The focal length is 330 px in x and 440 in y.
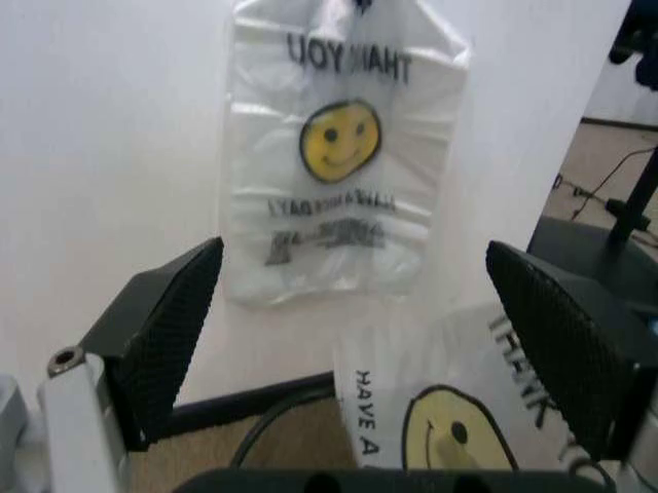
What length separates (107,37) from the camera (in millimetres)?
330

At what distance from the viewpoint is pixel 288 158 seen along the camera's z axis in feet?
1.380

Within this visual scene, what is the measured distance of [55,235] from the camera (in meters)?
0.385

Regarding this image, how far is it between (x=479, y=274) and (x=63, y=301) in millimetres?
729

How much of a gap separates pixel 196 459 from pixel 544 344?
59.5cm

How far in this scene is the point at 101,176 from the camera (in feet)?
1.238

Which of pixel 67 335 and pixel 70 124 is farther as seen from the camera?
pixel 67 335

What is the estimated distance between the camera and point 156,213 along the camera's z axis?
0.415m

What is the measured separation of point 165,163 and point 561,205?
181.2 centimetres

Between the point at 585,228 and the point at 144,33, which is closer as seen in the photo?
the point at 144,33

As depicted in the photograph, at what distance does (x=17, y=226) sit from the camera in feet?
1.207

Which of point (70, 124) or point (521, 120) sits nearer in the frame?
point (70, 124)

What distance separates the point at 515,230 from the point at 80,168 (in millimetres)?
756

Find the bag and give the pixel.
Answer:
(451, 410)

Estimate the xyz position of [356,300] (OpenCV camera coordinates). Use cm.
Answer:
(5.3, 7.1, 60.9)

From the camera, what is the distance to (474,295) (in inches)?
29.34

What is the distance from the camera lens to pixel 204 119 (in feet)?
1.288

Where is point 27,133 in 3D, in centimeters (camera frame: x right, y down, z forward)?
(-30.6, -8.8, 33.7)
